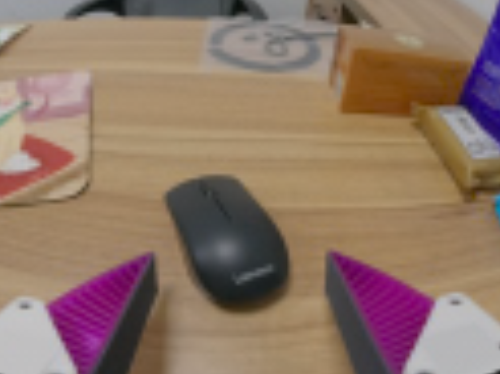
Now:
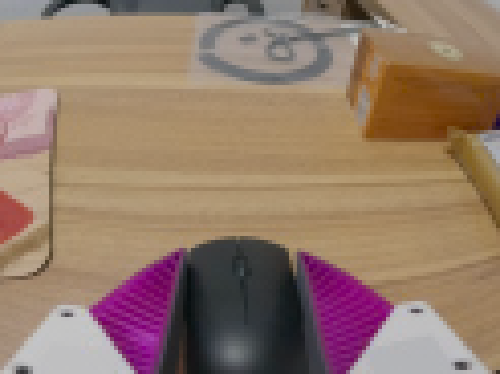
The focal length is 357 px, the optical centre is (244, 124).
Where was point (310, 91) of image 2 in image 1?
[299, 77]
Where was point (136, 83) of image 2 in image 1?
[157, 68]
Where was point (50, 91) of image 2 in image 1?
[85, 72]
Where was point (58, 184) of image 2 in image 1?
[96, 136]
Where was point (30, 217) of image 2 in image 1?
[72, 157]
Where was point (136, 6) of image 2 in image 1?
[151, 12]
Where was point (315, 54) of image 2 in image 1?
[305, 50]
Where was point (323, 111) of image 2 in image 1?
[308, 91]
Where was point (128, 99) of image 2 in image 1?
[150, 79]
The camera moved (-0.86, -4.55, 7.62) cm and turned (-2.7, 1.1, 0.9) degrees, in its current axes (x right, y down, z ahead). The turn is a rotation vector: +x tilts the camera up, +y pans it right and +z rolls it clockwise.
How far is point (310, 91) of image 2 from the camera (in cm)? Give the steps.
Same point in image 1: (299, 77)
Lens distortion: small
Without the rotation = (299, 77) rotated by (2.7, -1.1, -0.9) degrees = (292, 59)
Disparity in y = 59 − 91 = -32 px
Pixels from centre = 59 − 124 = -65 px
Depth = (focal length × move down − pixels from centre × move ahead) / disparity = (357 × (-4.55) − (-65) × 7.62) / (-32) = (-1624.35 − (-495.3)) / (-32) = -1129.05 / (-32) = 35.3 cm
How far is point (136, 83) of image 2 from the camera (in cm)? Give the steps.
Same point in image 1: (157, 68)
Lens distortion: small
Without the rotation = (157, 68) rotated by (2.7, -1.1, -0.9) degrees = (148, 52)
Disparity in y = 52 − 83 = -31 px
Pixels from centre = 52 − 124 = -72 px
Depth = (focal length × move down − pixels from centre × move ahead) / disparity = (357 × (-4.55) − (-72) × 7.62) / (-31) = (-1624.35 − (-548.64)) / (-31) = -1075.71 / (-31) = 34.7 cm
